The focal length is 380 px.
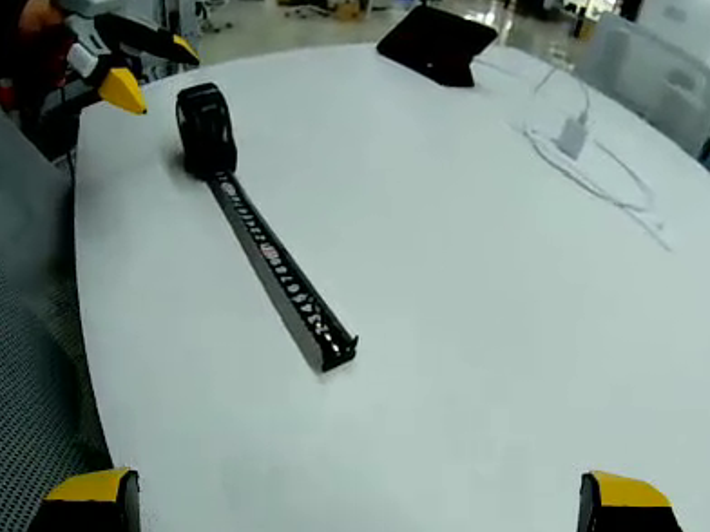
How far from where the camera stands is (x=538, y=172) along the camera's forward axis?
411 mm

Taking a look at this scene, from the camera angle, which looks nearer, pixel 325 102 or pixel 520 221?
pixel 520 221

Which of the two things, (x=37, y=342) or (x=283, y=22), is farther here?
(x=283, y=22)

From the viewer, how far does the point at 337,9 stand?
3.618 m

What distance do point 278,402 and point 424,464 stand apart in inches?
3.67

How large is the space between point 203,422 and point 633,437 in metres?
0.294

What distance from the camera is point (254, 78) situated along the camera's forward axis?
1.802ft

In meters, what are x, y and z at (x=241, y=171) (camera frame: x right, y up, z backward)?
(-0.114, 0.097, -0.368)

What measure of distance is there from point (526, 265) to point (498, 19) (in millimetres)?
5127

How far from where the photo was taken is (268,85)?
0.522 metres

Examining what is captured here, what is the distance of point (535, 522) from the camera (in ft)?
0.556

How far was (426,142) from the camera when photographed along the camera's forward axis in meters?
0.426

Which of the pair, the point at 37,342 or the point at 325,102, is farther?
the point at 325,102

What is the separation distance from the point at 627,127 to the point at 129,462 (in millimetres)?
902

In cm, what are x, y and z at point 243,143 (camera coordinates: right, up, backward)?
(-12.5, 13.8, -40.3)

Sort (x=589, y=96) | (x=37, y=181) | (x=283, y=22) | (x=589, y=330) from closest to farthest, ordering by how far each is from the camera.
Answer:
(x=589, y=330) < (x=37, y=181) < (x=589, y=96) < (x=283, y=22)

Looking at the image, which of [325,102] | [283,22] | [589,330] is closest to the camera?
[589,330]

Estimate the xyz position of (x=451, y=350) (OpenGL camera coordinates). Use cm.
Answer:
(6.5, -5.6, -24.8)

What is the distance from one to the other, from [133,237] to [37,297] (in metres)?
0.103

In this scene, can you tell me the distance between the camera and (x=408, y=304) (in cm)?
27.0

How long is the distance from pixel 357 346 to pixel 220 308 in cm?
10.0

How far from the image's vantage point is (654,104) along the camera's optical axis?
2.673ft

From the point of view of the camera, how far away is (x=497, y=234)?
32.9cm
